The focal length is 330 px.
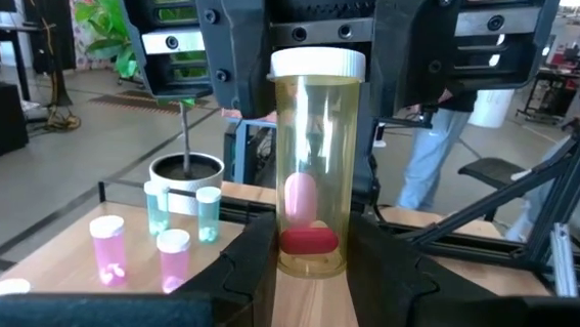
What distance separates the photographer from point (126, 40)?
0.429 metres

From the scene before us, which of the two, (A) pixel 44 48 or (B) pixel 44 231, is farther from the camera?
(A) pixel 44 48

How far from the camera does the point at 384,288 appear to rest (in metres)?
0.073

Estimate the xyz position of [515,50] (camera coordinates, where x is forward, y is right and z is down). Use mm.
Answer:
(121, 81, -41)

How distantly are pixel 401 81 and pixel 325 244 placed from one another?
57mm

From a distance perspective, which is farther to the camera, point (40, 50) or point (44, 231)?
point (40, 50)

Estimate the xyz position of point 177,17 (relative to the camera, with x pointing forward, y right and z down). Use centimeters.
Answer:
(13.5, -4.6, -5.9)

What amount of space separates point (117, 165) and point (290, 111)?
3.138 meters

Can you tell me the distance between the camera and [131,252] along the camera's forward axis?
346mm

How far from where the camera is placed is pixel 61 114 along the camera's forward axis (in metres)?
3.772

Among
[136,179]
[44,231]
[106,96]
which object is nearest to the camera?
[44,231]

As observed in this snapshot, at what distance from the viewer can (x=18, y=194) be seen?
227.4 cm

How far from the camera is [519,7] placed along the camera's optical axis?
4.73 inches

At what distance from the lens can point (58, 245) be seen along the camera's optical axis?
1.134ft

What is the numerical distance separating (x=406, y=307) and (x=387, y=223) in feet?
2.148

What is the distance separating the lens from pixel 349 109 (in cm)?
9.5

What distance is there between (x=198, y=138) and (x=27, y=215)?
67.31 inches

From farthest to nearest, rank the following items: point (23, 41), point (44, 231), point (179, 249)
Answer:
point (23, 41) > point (44, 231) > point (179, 249)

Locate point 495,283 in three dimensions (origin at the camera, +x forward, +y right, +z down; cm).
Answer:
(59.0, 37.0, 21.5)

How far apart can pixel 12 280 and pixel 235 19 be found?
9.43 inches

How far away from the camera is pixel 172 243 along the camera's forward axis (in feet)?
0.912

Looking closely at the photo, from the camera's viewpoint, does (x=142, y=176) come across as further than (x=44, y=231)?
Yes

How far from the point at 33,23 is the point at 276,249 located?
5.179m
